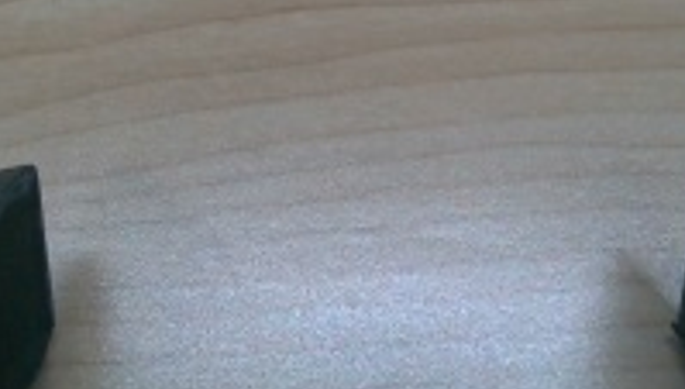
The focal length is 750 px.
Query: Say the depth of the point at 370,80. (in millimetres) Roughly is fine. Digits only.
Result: 118
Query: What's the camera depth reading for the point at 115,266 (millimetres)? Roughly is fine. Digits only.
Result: 103
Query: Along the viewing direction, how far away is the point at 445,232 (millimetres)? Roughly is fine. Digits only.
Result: 108
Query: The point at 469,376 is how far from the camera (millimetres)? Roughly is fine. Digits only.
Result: 99
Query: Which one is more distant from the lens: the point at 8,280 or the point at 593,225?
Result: point at 593,225
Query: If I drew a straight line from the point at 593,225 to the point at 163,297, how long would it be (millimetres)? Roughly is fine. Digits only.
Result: 62
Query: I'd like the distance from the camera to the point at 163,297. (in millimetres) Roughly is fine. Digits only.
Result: 101
